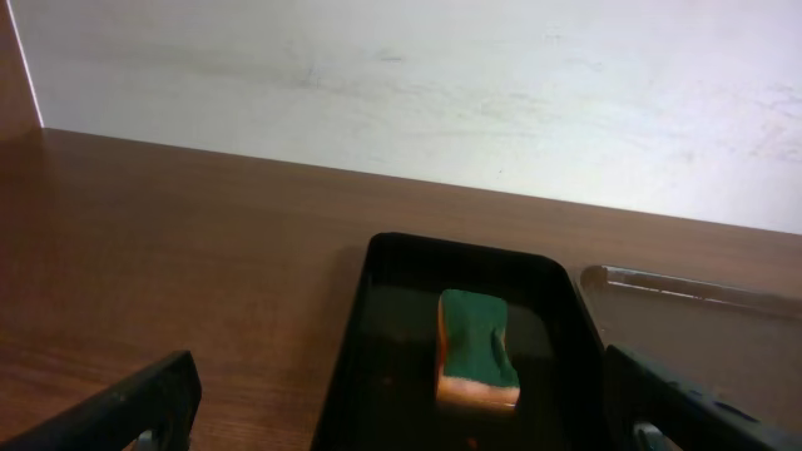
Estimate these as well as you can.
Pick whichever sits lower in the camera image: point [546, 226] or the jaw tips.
the jaw tips
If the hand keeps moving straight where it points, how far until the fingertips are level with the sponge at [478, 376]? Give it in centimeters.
approximately 13.6 centimeters
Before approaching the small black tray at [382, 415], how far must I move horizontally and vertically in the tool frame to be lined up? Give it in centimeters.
1.3 centimeters to the left; 16.3 centimeters down
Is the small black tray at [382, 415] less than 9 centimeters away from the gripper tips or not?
no
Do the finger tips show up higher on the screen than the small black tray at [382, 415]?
yes
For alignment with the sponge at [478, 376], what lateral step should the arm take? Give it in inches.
2.1 inches to the right
